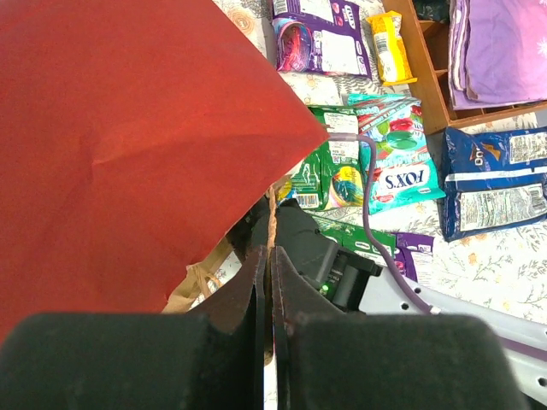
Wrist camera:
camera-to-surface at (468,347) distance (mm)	32
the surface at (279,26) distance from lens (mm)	449
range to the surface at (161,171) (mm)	216
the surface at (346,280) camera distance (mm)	310
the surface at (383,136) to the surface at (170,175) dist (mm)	365
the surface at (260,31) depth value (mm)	466
